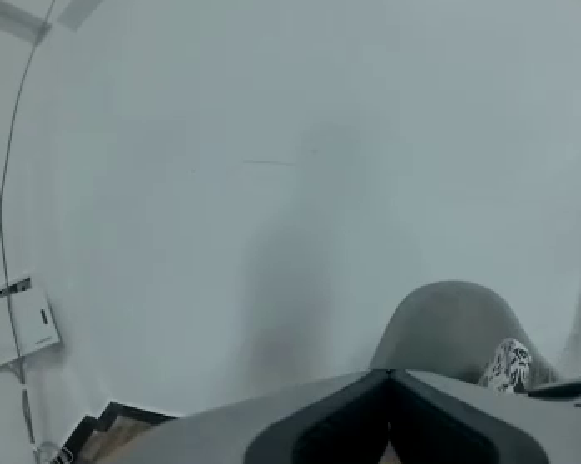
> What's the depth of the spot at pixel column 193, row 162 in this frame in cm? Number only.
73.4
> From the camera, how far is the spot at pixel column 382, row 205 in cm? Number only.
66.8
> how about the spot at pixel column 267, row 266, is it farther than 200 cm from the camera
no
